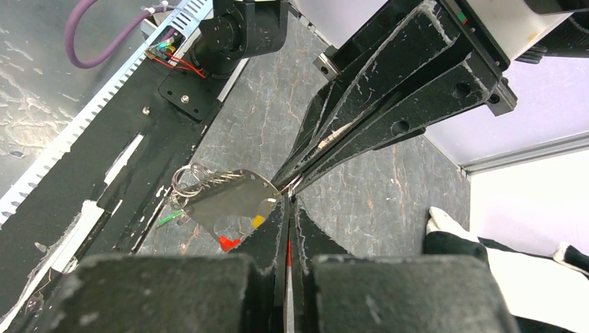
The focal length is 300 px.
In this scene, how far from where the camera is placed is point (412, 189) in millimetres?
677

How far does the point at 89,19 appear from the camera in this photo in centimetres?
36.7

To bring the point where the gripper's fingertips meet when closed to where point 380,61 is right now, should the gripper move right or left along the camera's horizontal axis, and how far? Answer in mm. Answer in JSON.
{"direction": "right", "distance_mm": 42}

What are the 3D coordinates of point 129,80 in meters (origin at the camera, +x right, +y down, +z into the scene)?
(-0.205, -0.110, 0.374)

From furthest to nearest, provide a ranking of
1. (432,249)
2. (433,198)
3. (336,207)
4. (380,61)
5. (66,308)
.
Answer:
1. (433,198)
2. (432,249)
3. (336,207)
4. (380,61)
5. (66,308)

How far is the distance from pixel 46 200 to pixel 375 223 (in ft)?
1.636

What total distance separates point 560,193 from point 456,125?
0.276 m

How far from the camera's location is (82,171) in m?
0.322

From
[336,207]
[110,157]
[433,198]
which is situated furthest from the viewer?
[433,198]

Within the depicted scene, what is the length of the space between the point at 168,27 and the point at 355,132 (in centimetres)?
38.8

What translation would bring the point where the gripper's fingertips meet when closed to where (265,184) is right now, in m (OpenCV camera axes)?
(-0.014, -0.007, 0.027)

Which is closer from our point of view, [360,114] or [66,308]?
[66,308]

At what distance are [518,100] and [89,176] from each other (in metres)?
0.839

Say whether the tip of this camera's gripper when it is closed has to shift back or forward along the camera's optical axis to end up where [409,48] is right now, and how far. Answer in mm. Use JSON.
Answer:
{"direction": "back", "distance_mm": 18}

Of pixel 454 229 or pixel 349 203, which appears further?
pixel 454 229

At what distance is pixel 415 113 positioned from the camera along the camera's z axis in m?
0.147

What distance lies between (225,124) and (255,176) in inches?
11.21

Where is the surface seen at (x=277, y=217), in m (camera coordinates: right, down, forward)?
(-0.006, 0.018, 0.109)

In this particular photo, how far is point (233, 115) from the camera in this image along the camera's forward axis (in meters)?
0.455

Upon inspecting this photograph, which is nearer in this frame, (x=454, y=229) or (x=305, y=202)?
(x=305, y=202)

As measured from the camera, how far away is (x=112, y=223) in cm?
32.8

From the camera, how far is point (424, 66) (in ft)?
0.468

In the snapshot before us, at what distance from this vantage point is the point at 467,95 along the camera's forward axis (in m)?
0.133

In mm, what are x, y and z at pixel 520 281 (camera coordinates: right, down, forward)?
(377, 189, 493)

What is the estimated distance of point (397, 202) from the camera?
24.99 inches

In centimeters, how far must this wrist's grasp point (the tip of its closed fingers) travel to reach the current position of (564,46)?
17.8

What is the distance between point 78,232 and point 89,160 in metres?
0.077
